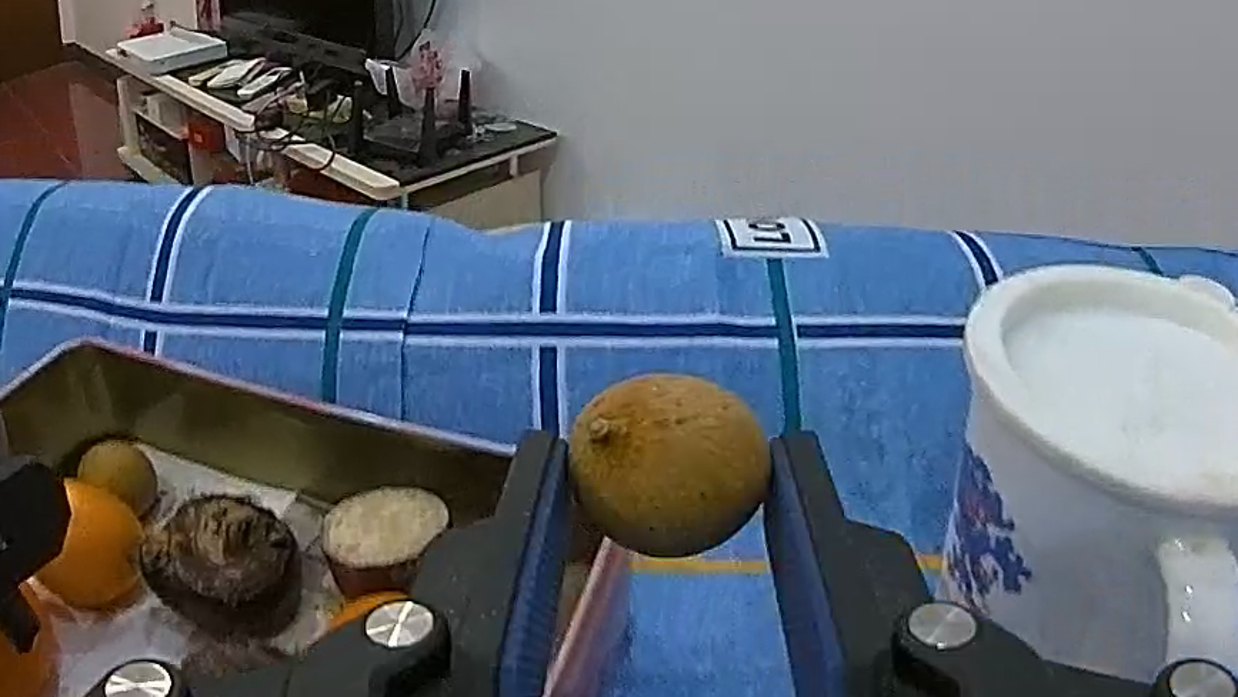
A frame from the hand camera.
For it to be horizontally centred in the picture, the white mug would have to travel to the left.
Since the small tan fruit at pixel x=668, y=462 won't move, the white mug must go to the left in the image to meet it.
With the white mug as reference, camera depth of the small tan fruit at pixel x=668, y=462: closer.
